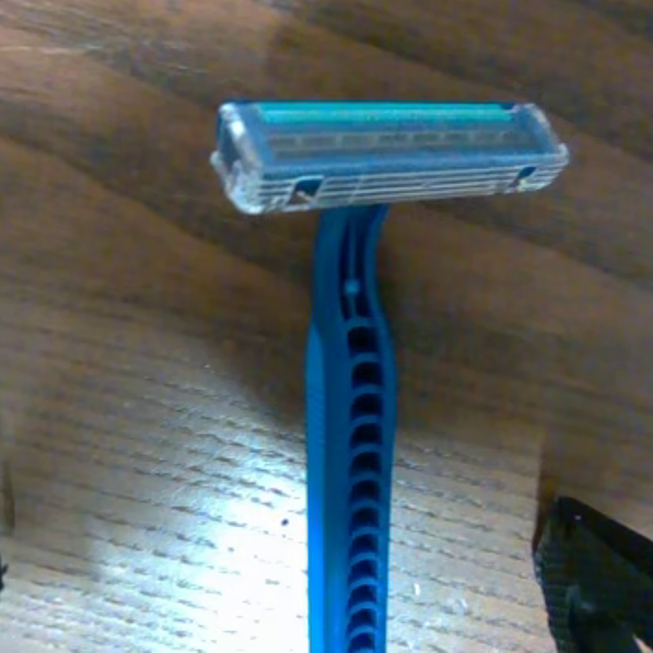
In the end effector's own frame, reaching the blue razor at (349, 412) takes a move of 1.4 centimeters right, 2.4 centimeters up and 0.2 centimeters back.
